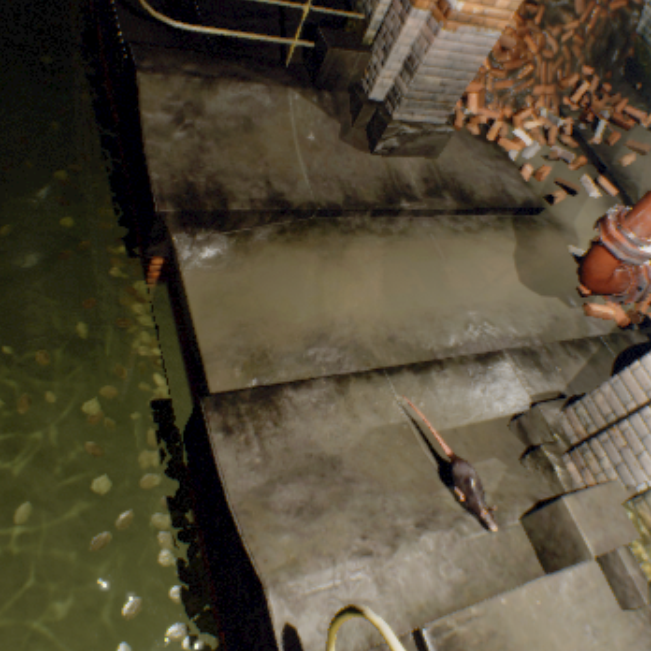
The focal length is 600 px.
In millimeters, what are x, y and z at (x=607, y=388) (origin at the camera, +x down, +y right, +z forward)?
(397, 1874, 4038)

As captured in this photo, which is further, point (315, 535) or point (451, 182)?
point (451, 182)

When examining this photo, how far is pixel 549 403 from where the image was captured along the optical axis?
449 cm

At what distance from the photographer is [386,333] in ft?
16.6

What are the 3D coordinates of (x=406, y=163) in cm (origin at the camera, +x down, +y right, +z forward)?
(-173, 86, 619)

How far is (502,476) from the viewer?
4292 millimetres

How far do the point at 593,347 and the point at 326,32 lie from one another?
3.98 m

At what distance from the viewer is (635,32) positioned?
342 inches

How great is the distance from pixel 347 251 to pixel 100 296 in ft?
15.7

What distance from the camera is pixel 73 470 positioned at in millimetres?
7896

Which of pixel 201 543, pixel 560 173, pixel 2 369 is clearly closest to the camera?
pixel 201 543

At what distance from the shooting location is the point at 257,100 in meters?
5.52

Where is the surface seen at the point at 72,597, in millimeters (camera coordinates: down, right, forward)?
(3104, -2930, 7253)

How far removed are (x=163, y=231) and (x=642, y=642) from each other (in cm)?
436

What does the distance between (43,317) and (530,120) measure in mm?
7564

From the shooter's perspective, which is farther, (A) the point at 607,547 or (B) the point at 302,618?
(A) the point at 607,547

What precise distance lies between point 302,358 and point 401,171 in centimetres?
248

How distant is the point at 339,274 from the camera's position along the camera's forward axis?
5.24 m

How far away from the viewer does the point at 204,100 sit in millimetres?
5281

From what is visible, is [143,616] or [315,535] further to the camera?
[143,616]

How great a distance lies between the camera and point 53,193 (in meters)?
9.93

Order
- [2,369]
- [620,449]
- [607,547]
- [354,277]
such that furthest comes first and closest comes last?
[2,369], [354,277], [620,449], [607,547]

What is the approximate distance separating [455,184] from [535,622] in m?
4.20
